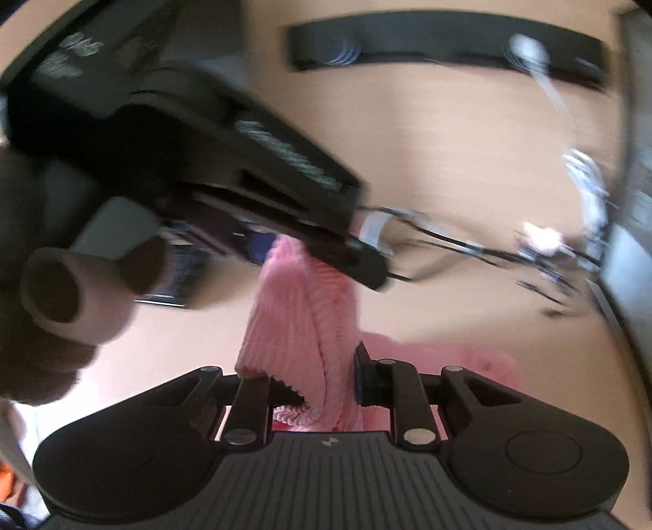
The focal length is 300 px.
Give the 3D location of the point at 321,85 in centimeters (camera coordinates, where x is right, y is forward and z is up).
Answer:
(-1.6, 40.3, 29.9)

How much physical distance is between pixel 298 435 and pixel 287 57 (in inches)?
20.16

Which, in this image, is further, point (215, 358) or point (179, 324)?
point (179, 324)

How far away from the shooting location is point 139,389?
304 mm

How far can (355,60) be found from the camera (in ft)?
1.156

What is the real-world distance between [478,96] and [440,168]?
0.128 meters

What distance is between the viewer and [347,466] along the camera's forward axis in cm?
5.0

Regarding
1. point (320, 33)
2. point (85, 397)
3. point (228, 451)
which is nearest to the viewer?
point (228, 451)

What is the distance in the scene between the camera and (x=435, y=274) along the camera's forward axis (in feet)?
1.518

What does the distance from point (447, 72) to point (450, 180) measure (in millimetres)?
164

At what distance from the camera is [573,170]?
0.321 m

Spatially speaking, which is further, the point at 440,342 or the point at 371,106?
the point at 371,106

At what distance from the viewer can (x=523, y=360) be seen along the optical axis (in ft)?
0.986

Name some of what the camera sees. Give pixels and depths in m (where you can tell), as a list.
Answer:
- wooden desk (448, 162): 0.403 m
- garment (301, 318)
- black power strip (407, 45): 0.312 m

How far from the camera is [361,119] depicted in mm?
415

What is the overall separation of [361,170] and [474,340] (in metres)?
0.302

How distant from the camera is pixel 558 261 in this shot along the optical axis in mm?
381

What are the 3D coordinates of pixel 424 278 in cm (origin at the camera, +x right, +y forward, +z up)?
(14.5, 45.8, 0.0)
